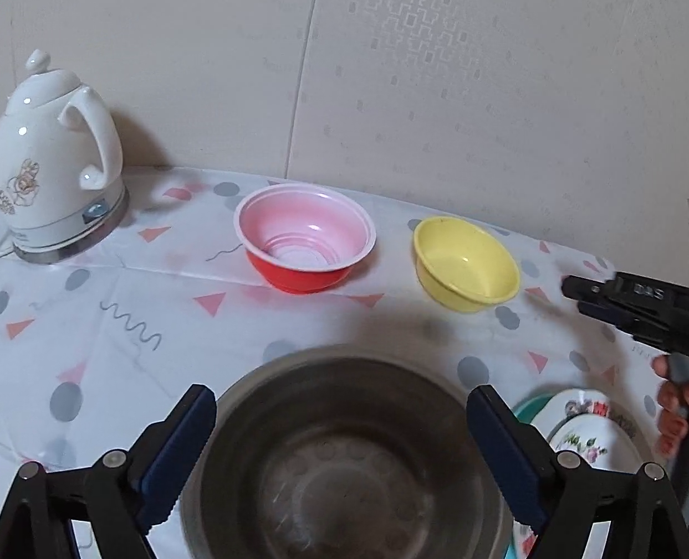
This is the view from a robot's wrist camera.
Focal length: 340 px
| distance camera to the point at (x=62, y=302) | 213 millimetres. |
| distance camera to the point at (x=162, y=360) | 210 millimetres. |
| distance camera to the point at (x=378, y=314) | 284 millimetres. |
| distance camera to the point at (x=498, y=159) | 388 millimetres. |
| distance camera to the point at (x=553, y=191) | 421 millimetres. |
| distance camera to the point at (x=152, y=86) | 284 millimetres. |
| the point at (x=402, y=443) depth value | 198 millimetres. |
